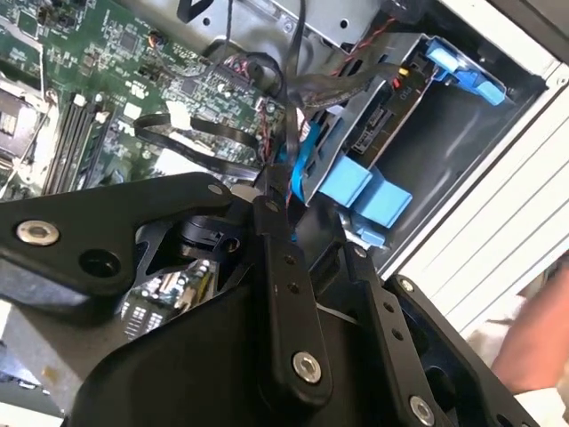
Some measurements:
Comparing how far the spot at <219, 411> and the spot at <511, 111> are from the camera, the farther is the spot at <511, 111>.
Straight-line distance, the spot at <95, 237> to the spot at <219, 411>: 0.041 m.
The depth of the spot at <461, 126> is 0.230 m.
